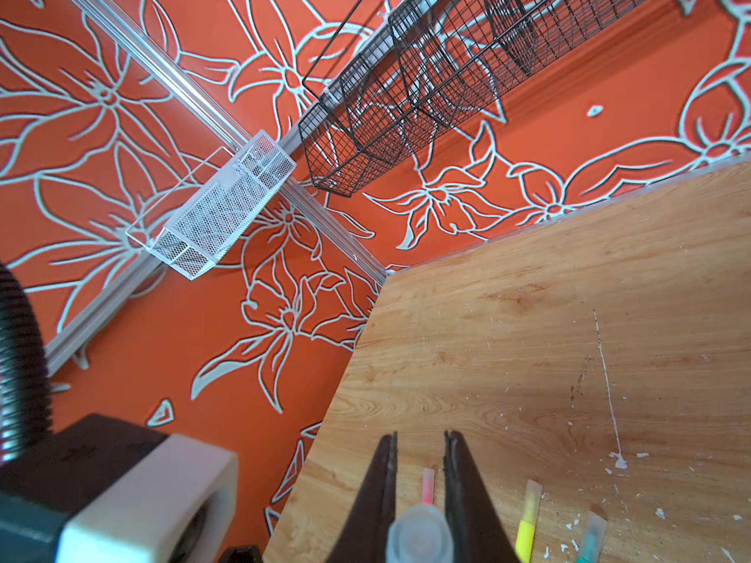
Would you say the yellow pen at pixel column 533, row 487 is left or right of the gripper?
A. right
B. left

A.

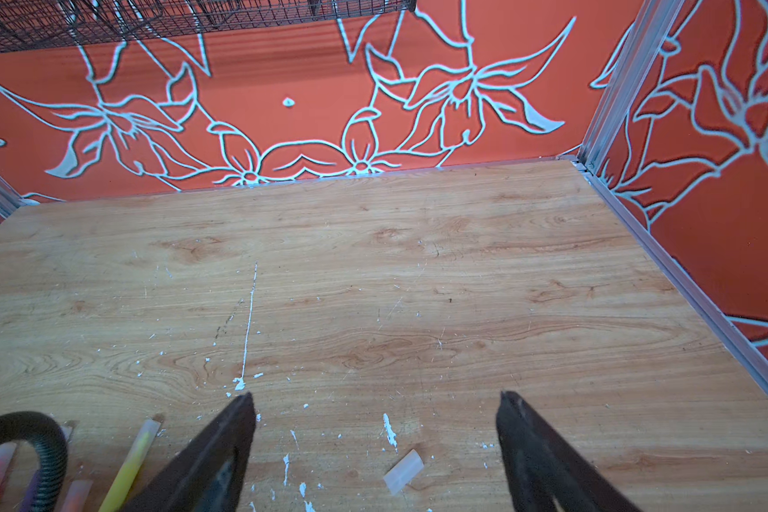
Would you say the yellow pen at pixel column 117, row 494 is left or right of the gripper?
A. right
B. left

B.

